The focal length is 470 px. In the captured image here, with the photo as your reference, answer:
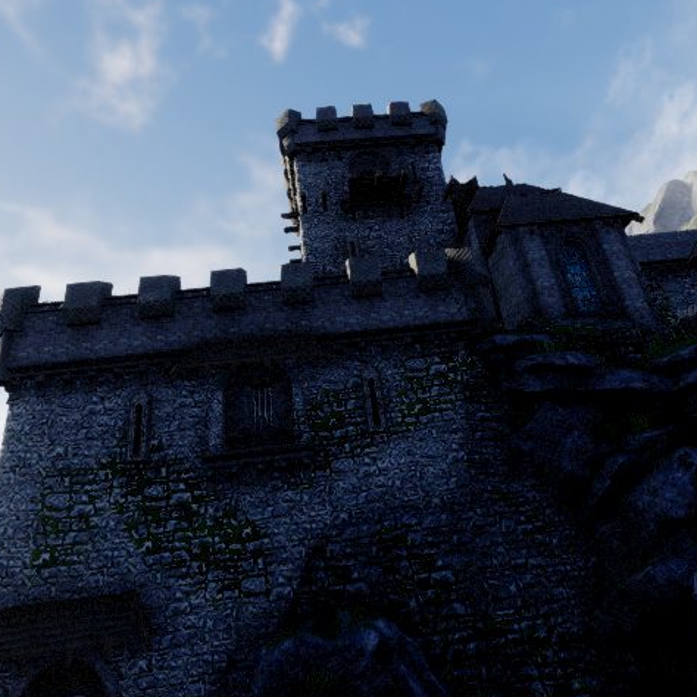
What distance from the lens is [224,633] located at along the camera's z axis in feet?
55.2

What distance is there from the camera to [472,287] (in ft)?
68.4

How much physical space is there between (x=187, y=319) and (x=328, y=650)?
13.1 metres

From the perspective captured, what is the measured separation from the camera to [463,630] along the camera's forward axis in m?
16.2

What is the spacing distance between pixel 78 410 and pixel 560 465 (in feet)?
61.3

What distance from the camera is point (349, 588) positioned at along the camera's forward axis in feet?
55.3

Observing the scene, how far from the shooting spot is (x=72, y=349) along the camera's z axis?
1965cm

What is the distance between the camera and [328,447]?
18.9m

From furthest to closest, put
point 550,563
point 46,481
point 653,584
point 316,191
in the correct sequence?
point 316,191, point 46,481, point 550,563, point 653,584

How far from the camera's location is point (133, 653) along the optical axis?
654 inches

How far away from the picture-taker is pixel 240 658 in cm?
1636

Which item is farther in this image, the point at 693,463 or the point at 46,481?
the point at 46,481

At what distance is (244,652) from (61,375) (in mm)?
12542

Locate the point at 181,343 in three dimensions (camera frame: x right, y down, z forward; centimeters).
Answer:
(-693, -30, 1980)

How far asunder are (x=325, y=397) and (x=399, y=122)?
21.2 metres

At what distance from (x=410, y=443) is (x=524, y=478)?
441 centimetres

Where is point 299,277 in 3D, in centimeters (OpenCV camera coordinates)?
(-213, -317, 2032)

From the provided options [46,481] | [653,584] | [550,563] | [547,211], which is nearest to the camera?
[653,584]

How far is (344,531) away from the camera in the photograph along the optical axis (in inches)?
698

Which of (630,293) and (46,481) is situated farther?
(630,293)

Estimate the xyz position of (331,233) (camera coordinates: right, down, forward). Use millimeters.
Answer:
(-1029, -7244, 28662)

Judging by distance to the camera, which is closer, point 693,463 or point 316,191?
point 693,463

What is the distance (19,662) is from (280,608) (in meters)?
8.44
